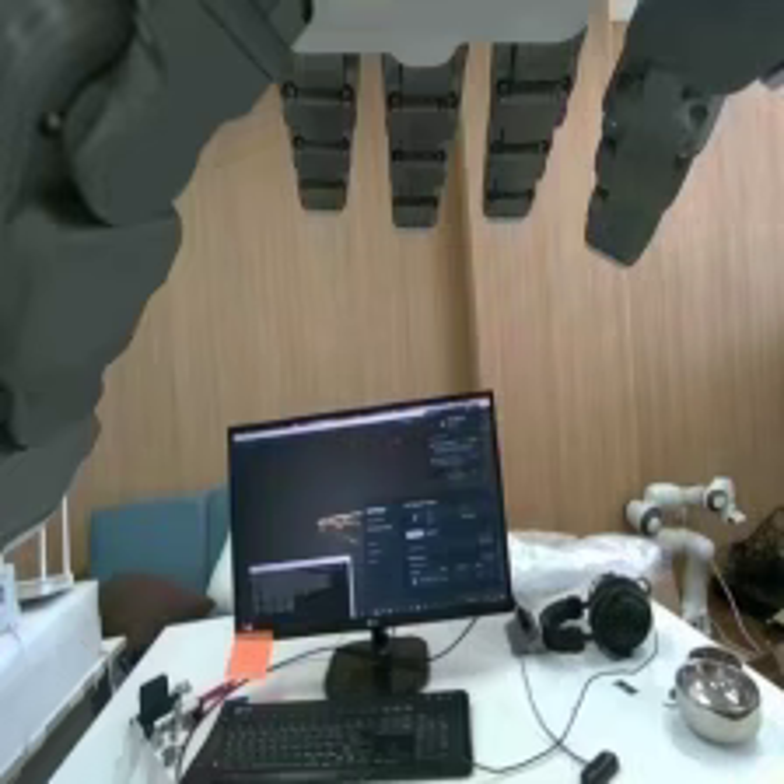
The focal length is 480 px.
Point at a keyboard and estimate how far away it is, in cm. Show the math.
Pixel: (421, 736)
Edges: (207, 743), (469, 735)
Apparent size = sqrt((469 - 207)^2 + (743 - 735)^2) = 262 px
True size: about 43.5 cm
Distance from the camera = focal length * true size / apparent size = 480 * 43.5 / 262 = 79.7 cm
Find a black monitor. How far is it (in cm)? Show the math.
Pixel: (376, 519)
Edges: (234, 564), (506, 535)
Apparent size = sqrt((506 - 234)^2 + (564 - 535)^2) = 274 px
True size: about 53.7 cm
Distance from the camera = focal length * true size / apparent size = 480 * 53.7 / 274 = 94.1 cm
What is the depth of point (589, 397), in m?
2.60
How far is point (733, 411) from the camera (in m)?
2.83
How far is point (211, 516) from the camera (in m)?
2.35
